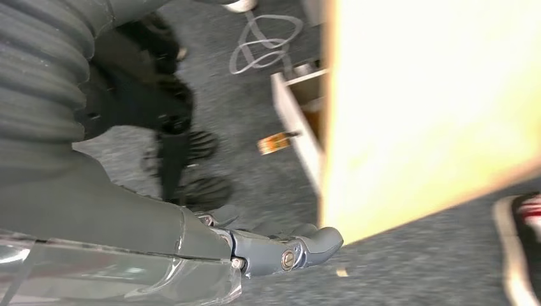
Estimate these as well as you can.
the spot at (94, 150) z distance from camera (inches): 40.0
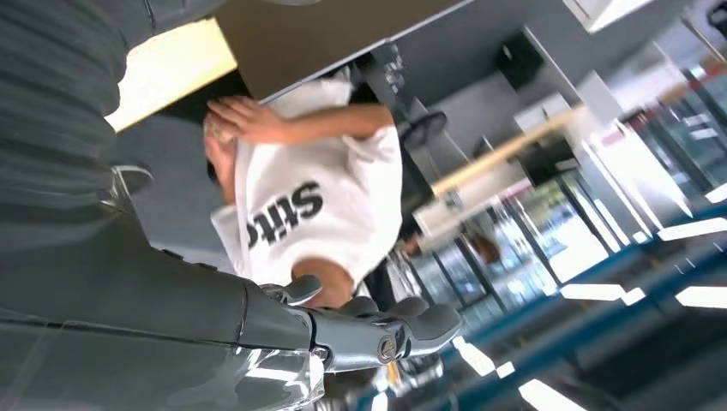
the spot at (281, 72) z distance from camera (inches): 13.3
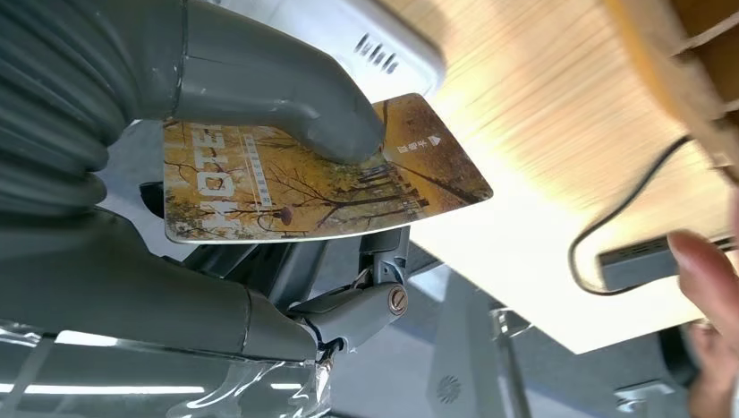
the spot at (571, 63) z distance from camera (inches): 8.9
